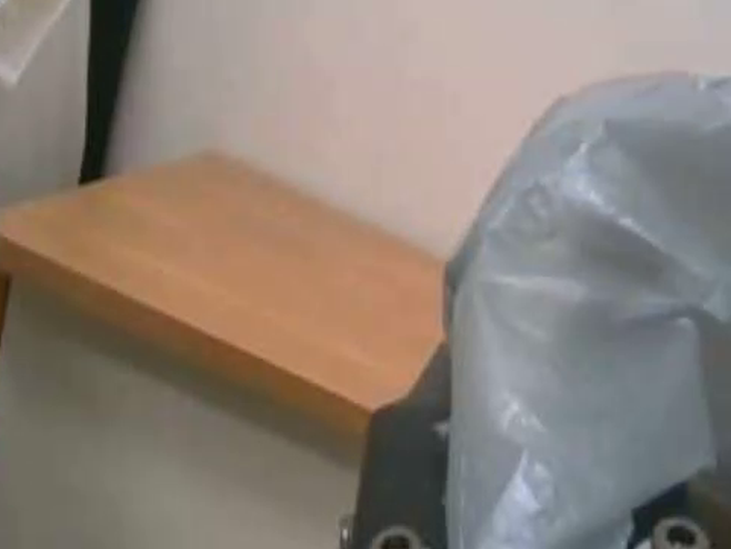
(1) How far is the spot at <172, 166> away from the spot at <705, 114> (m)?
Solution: The distance of the spot at <172, 166> from the spot at <705, 114> is about 0.518 m.
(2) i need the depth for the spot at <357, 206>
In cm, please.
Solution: Seen from the camera, the spot at <357, 206> lies at a depth of 69.0 cm.
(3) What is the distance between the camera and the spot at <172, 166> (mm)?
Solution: The camera is separated from the spot at <172, 166> by 598 mm.
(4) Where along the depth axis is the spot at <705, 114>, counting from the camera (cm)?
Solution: The spot at <705, 114> has a depth from the camera of 12.5 cm.
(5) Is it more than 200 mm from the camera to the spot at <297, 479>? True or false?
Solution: True.
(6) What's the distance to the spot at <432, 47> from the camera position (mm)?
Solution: In this image, the depth of the spot at <432, 47> is roughly 661 mm.
